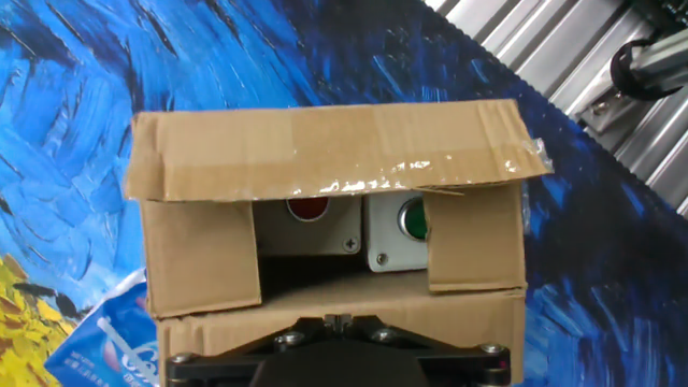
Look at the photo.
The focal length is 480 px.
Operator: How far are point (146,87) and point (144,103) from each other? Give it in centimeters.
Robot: 1.3 centimeters.
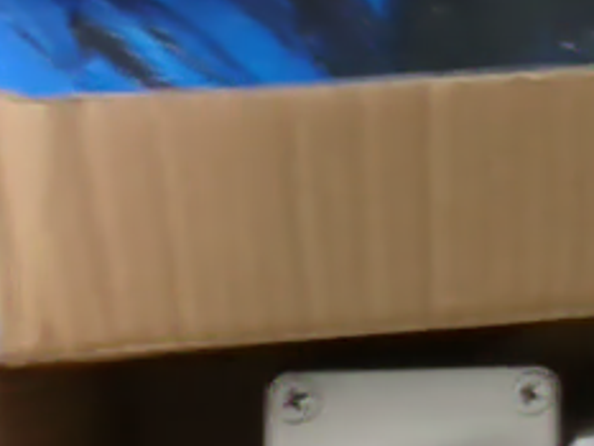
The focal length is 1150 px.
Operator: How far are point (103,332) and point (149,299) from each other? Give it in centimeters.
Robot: 1.2 centimeters.
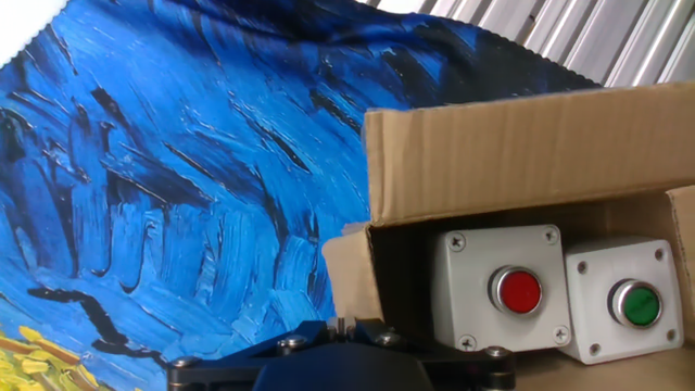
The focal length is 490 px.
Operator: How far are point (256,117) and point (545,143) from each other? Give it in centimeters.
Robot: 22.6 centimeters.
